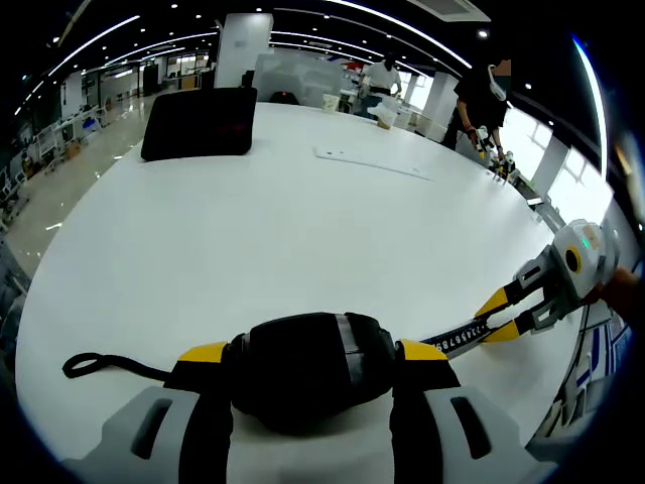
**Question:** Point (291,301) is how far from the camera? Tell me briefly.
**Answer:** The camera is 185 mm from point (291,301).

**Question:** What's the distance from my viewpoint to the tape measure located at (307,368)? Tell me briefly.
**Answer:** 71 mm, roughly.

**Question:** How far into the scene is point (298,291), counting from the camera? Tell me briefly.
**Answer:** Its depth is about 193 mm.

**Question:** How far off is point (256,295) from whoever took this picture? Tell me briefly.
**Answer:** 182 mm, roughly.

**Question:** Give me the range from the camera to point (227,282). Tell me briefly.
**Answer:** I'd estimate 184 mm.

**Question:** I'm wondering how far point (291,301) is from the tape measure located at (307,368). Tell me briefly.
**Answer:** Estimated: 116 mm.

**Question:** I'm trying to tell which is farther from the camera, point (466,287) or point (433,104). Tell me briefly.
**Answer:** It's point (433,104).

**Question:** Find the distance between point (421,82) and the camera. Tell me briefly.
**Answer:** About 4190 mm.

